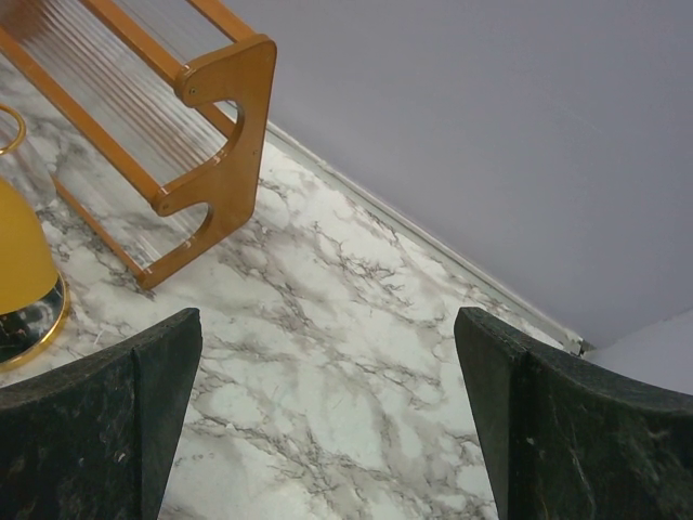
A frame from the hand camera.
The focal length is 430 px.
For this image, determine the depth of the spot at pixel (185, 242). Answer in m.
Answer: 0.555 m.
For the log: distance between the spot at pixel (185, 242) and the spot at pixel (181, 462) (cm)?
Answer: 26.5 cm.
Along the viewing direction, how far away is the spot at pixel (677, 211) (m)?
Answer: 0.496 m.
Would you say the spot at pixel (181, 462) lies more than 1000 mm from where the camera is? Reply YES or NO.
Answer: NO.
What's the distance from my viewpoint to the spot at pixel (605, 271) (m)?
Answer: 0.605 m.
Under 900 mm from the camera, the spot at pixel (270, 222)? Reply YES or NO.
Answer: YES.
